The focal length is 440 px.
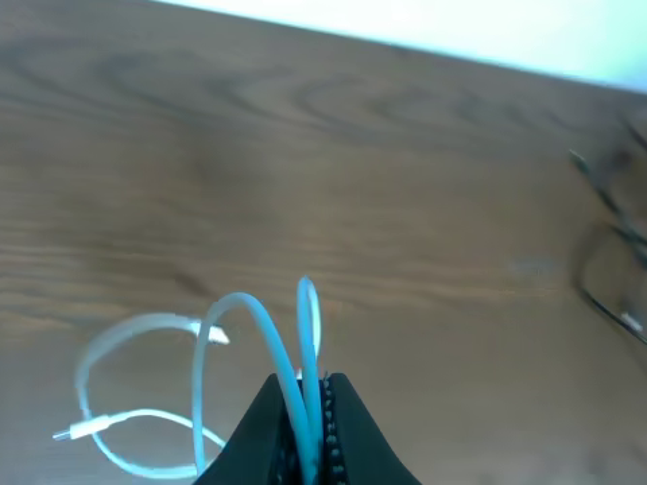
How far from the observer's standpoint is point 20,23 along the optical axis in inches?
15.99

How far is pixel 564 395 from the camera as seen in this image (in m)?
0.525

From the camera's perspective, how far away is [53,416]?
329mm

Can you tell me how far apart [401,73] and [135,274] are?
0.415 metres

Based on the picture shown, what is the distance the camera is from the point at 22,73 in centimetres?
39.4

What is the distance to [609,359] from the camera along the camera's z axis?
0.571 m

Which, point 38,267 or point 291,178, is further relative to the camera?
point 291,178

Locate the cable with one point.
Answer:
[143,391]

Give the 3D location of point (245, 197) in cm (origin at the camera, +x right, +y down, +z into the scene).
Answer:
(-7.9, -4.6, 44.4)

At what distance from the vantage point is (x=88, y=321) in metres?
0.357

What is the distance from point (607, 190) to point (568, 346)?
0.886 feet

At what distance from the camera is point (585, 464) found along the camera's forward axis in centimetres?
50.8

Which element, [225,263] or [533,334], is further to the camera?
[533,334]

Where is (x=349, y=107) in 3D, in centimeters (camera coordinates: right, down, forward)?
(3.1, -16.3, 52.8)

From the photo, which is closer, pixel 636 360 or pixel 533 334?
pixel 533 334

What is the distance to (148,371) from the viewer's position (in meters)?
0.364

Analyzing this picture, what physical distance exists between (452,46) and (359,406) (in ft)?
2.082

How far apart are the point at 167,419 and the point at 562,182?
0.595m
